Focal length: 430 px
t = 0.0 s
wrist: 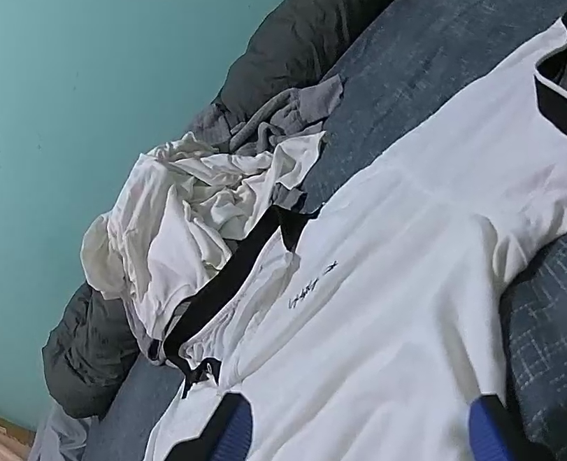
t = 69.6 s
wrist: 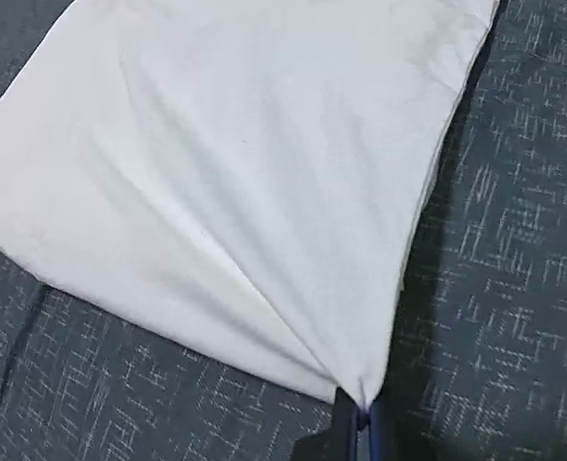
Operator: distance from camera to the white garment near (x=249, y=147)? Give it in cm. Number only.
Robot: 21.1
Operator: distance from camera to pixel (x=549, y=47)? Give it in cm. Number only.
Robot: 20.5
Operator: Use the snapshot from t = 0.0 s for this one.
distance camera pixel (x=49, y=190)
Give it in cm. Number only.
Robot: 116.6
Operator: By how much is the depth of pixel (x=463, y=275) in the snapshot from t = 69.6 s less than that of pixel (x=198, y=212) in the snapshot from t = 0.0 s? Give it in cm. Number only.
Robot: 44.9
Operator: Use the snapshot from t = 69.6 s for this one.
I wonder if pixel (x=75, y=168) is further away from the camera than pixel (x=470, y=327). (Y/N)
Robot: Y
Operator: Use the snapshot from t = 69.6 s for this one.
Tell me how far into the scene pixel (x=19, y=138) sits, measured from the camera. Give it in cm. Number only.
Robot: 31.8
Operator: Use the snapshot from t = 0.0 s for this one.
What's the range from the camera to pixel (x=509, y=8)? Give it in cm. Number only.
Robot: 31.1
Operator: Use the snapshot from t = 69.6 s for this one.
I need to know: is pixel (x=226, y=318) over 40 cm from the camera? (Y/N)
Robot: N
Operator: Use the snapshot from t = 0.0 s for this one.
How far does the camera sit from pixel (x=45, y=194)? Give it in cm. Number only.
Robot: 116.8
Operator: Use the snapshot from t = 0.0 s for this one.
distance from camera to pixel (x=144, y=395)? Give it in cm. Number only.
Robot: 71.1
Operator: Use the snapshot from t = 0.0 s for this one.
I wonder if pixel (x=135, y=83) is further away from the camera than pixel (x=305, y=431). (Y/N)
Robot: Y
